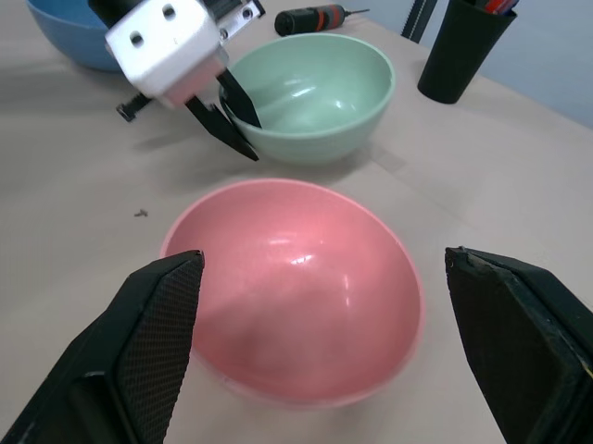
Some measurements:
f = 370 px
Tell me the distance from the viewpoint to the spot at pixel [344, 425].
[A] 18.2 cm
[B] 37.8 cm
[A]
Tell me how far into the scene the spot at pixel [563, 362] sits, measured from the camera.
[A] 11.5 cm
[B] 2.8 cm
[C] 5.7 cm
[C]
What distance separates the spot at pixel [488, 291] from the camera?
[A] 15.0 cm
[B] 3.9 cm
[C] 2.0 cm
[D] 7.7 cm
[D]
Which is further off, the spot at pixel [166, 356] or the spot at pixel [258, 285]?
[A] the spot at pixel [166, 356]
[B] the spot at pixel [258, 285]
[B]
